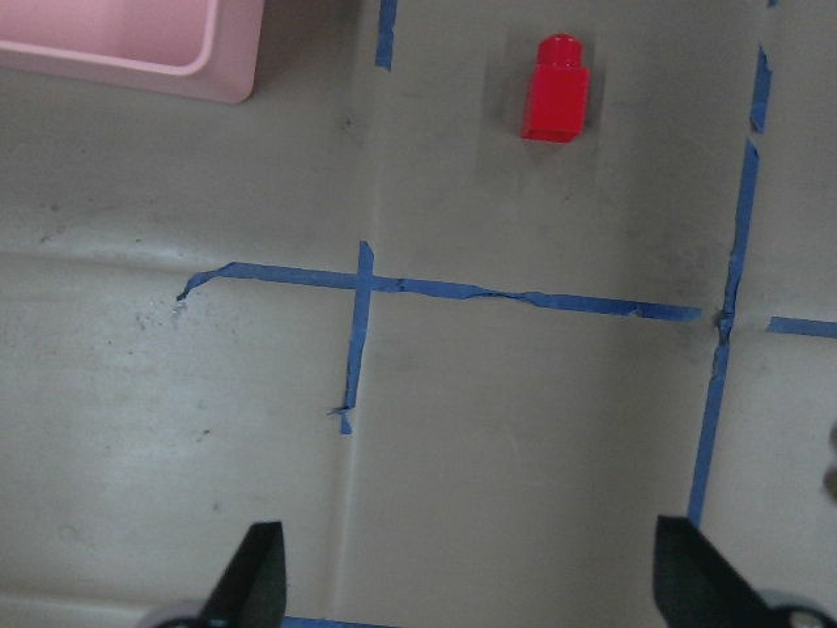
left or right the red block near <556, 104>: Right.
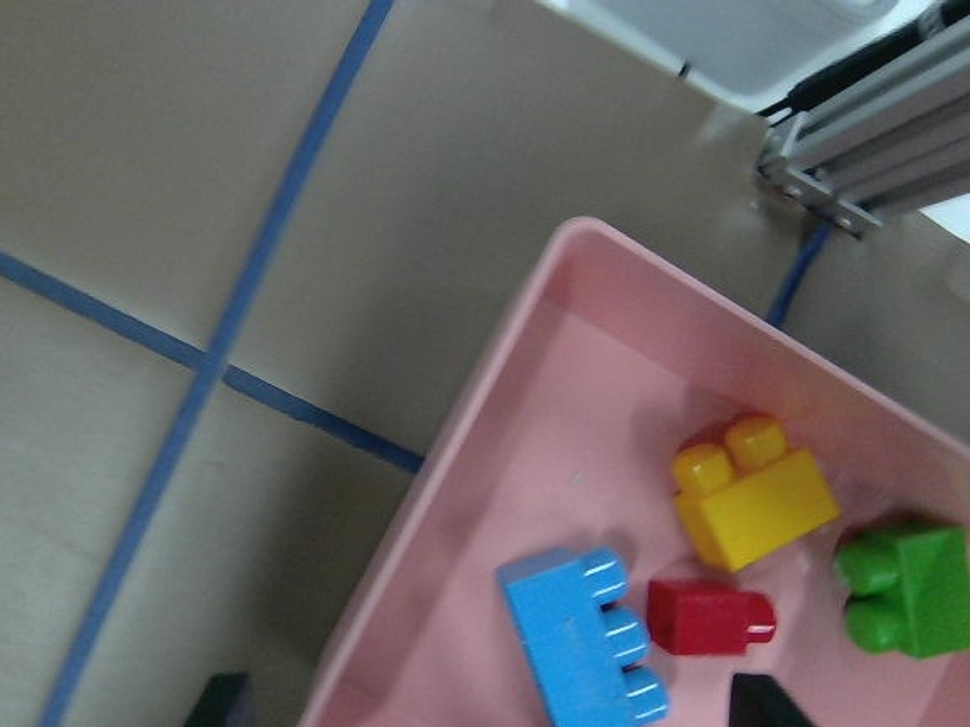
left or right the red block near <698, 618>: Right.
